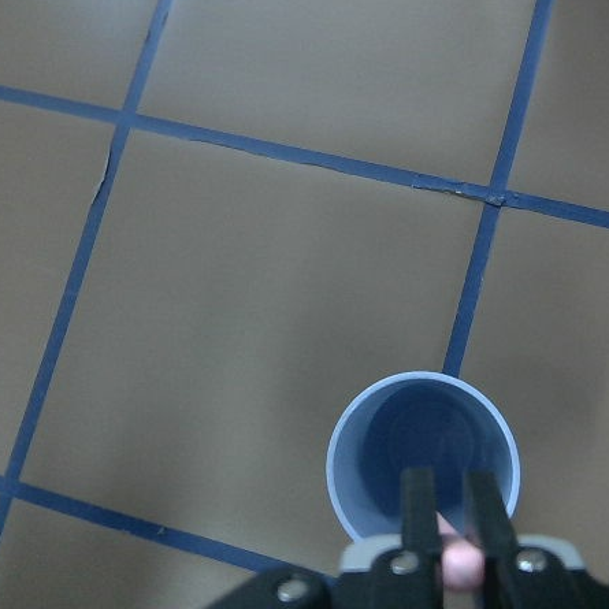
Would a 10 centimetres advance of the TCP along its approach vector fall short of the cup near <415, 418>? Write 1 for yes and 0 for no.
1

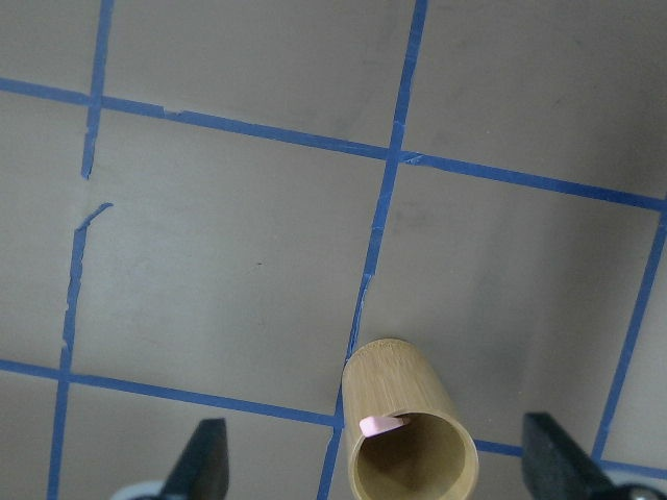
Would a 47 centimetres advance of the TCP along its approach vector fall short of the bamboo cylinder near <422, 460>? Write 1 for yes and 0 for no.
0

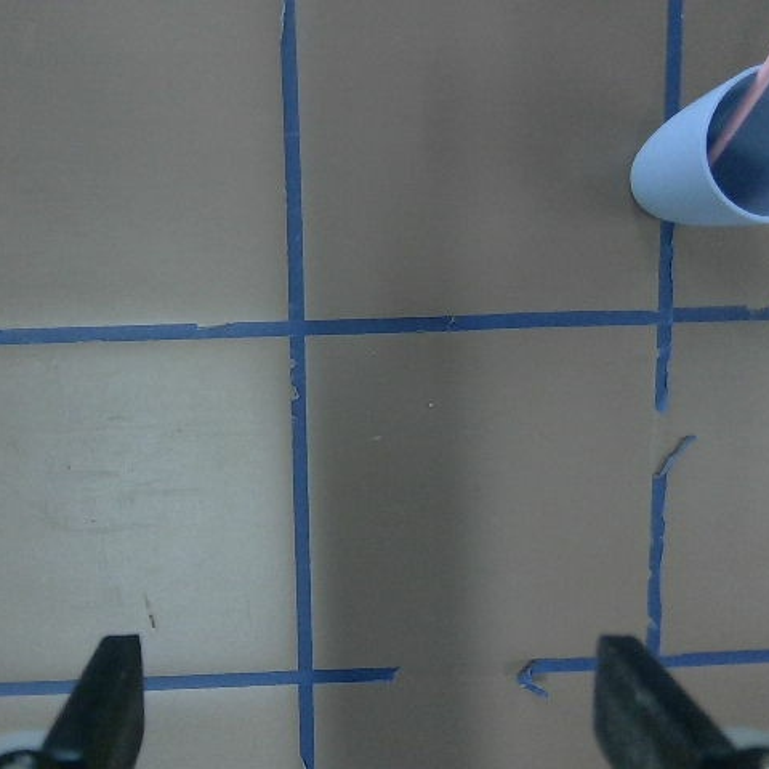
Would a 40 centimetres advance of the TCP along its approach vector fall short of the cup near <758, 183>? Write 1 for yes and 0 for no.
0

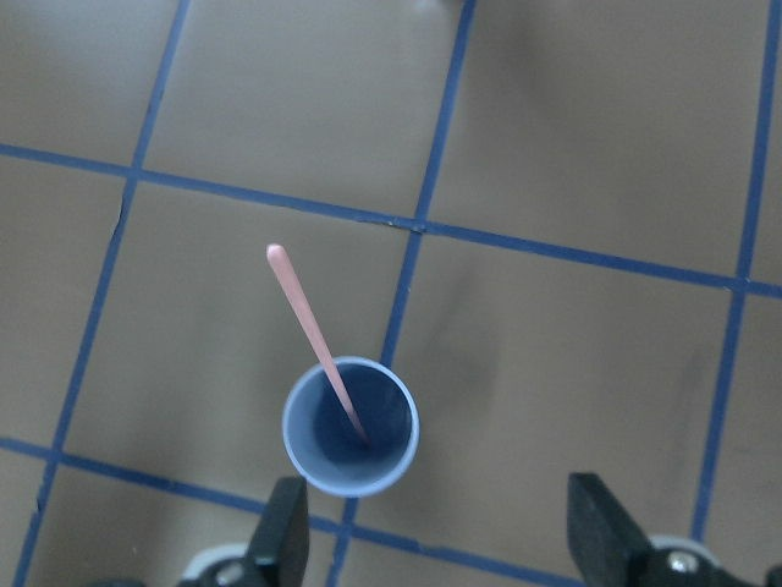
Would a 50 centimetres advance of the TCP along its approach vector fall short of the cup near <326, 451>? Write 1 for yes and 0 for no.
0

